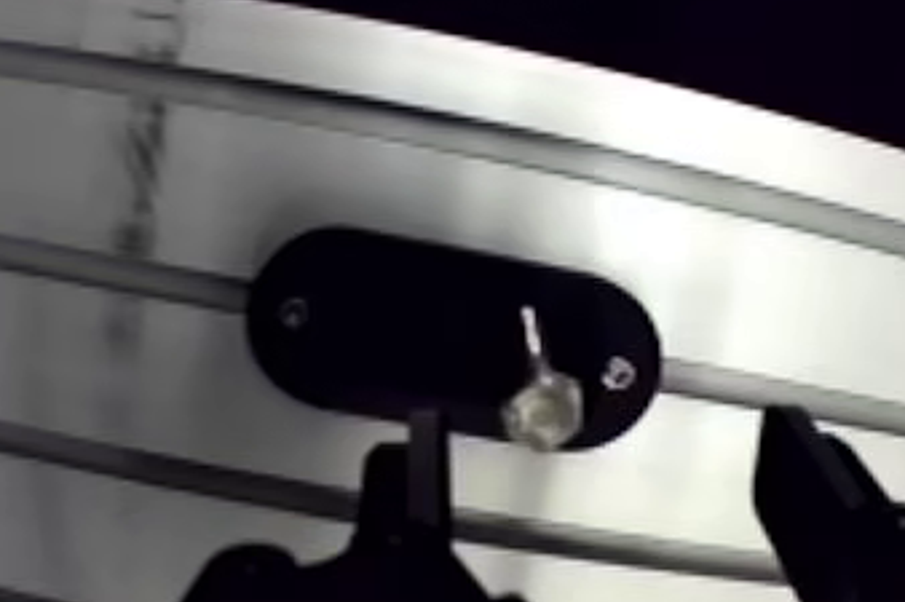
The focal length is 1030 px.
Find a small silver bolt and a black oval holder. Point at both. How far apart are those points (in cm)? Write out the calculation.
Small silver bolt: pixel (619, 373), depth ≈ 25.3 cm
Black oval holder: pixel (381, 311), depth ≈ 24.9 cm
Offset in the image plane ≈ 6.1 cm
Depth offset = 25.3 − 24.9 = 0.4 cm
Distance = √(offset in the image plane² + depth offset²) = √(6.1² + 0.4²) = 6.1 cm
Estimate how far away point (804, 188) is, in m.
0.259
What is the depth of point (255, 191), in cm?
25.2
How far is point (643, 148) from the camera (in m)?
0.255
